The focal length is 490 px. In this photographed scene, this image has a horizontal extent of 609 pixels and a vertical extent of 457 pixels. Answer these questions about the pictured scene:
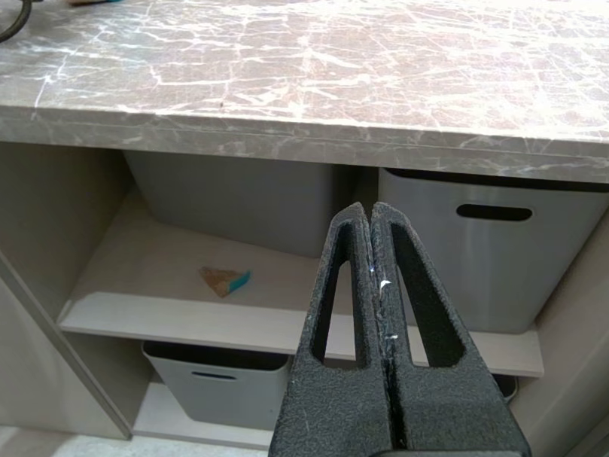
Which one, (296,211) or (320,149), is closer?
(320,149)

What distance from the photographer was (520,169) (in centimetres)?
35.2

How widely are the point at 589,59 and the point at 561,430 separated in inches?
19.85

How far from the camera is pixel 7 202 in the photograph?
0.627 meters

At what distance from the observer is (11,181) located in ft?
2.065

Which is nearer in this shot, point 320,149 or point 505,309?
point 320,149

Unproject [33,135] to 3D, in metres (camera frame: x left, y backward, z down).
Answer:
(0.212, -0.390, -0.073)

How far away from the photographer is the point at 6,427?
42.22 inches

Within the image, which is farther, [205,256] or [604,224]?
[205,256]

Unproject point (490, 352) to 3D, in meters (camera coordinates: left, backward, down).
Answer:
(-0.266, -0.683, 0.178)

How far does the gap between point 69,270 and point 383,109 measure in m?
0.606

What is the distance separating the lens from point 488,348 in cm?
68.8

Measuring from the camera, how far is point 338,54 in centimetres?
41.3

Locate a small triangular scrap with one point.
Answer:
[224, 281]

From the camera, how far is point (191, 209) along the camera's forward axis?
2.645 ft

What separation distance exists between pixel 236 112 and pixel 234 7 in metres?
0.188

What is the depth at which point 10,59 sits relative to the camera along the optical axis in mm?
414

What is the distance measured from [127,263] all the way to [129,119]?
502 mm
